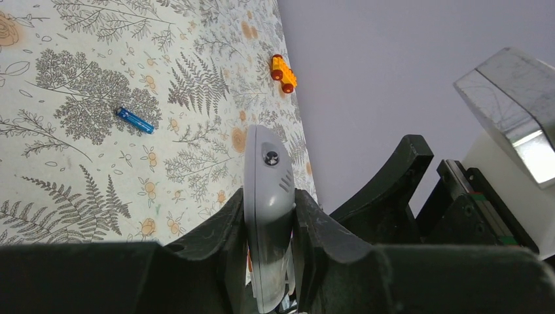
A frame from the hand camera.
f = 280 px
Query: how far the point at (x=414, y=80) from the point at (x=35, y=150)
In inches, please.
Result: ~31 in
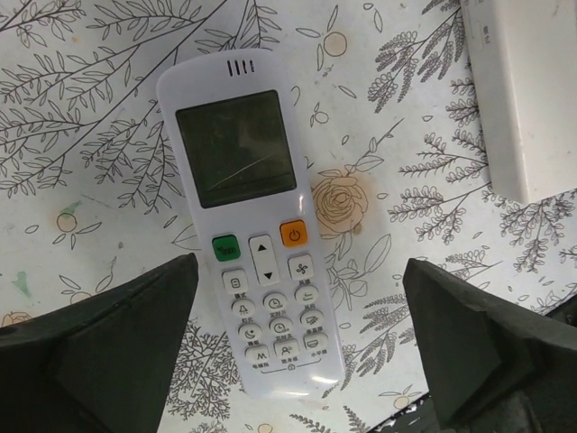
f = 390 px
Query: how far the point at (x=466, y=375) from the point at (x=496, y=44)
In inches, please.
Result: ~4 in
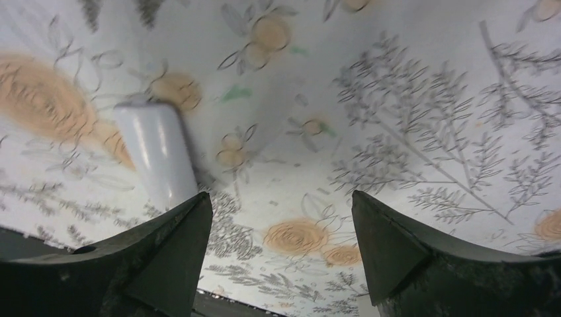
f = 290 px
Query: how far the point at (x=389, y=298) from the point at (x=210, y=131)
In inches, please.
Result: ~4 in
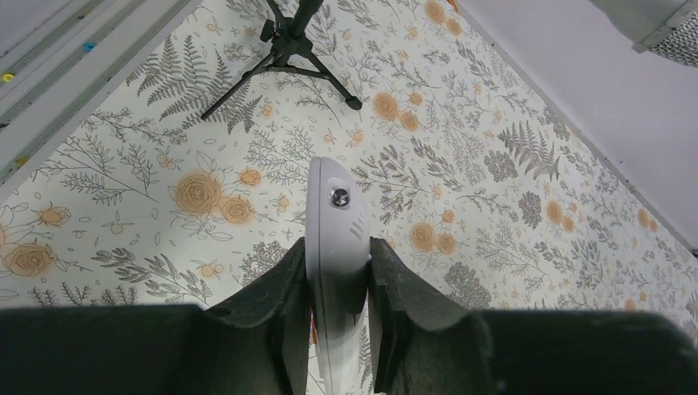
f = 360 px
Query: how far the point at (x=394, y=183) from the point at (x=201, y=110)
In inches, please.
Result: ~10 in
